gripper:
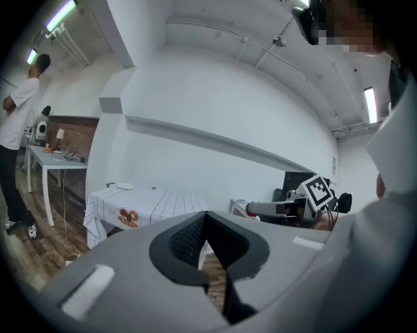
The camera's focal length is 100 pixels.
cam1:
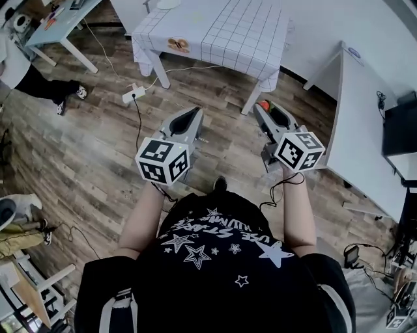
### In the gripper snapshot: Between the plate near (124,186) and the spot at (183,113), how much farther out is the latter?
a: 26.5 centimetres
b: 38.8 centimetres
b

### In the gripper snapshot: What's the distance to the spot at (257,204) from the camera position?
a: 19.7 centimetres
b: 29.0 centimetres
a

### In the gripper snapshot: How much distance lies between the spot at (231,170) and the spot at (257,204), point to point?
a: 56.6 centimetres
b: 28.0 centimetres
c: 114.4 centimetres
c

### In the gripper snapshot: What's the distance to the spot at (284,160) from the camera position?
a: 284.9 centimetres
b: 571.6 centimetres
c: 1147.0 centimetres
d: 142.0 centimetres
d

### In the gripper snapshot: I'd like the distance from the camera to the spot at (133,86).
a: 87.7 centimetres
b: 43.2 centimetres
a

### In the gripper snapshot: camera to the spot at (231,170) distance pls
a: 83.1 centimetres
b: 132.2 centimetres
b

